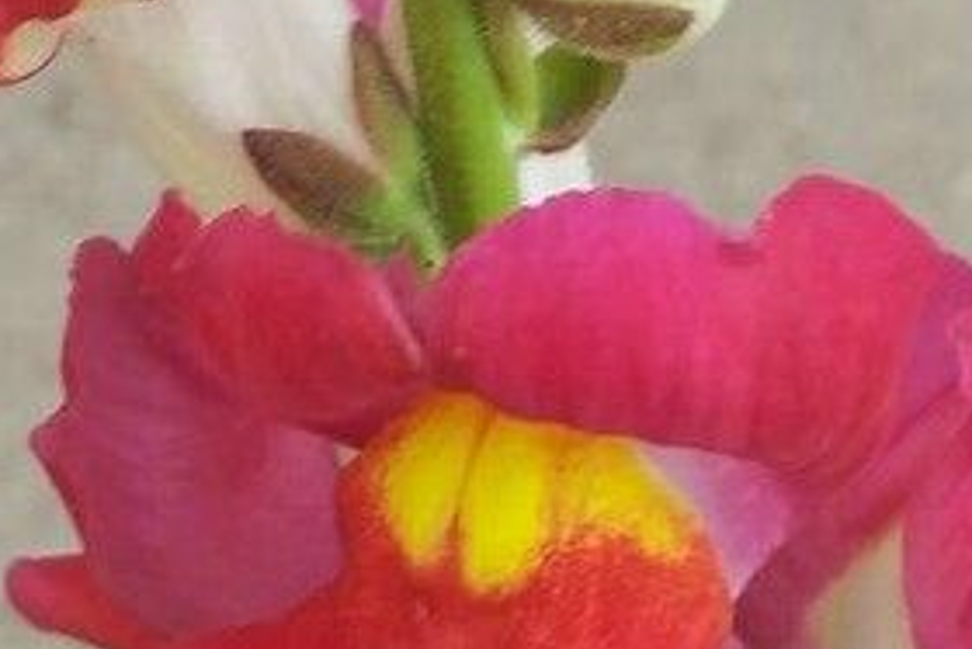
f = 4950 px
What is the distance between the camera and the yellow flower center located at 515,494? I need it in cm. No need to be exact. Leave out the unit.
27
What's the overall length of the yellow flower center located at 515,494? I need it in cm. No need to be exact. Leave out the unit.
2
